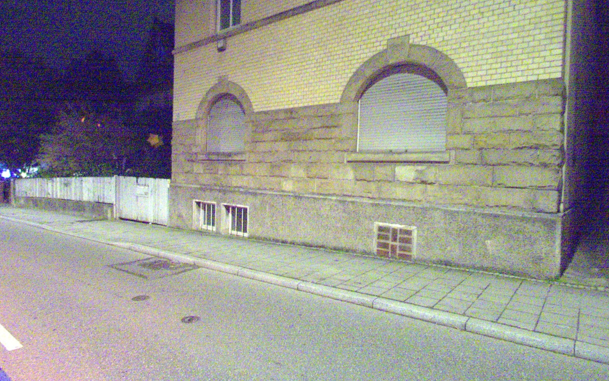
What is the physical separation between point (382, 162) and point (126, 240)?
6238 mm

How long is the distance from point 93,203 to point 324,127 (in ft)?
35.6

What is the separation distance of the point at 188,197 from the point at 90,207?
254 inches

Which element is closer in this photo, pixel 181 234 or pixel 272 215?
pixel 272 215

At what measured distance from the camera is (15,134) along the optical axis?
85.4ft

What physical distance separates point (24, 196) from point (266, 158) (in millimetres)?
18133

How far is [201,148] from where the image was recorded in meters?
9.89

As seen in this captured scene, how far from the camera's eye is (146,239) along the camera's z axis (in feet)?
29.4

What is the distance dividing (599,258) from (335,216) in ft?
14.1

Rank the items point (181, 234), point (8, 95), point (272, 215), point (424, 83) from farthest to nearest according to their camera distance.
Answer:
point (8, 95)
point (181, 234)
point (272, 215)
point (424, 83)

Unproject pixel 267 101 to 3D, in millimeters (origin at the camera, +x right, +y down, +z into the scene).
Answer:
(-833, -1942, 8334)

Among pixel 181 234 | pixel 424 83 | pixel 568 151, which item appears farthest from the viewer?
pixel 181 234

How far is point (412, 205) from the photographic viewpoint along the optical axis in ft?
20.7

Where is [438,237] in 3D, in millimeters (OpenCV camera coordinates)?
(2108, 722, 6082)

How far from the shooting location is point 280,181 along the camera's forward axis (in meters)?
8.11

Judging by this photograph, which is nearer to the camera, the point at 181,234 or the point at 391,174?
the point at 391,174

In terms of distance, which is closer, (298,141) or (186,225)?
(298,141)

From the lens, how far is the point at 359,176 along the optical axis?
696 cm

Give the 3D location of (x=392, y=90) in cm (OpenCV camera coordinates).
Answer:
(157, -175, 677)

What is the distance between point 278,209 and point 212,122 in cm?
336

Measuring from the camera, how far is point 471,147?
5811 mm

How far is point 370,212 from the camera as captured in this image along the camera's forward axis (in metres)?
6.76

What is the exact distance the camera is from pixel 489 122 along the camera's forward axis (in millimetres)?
5646
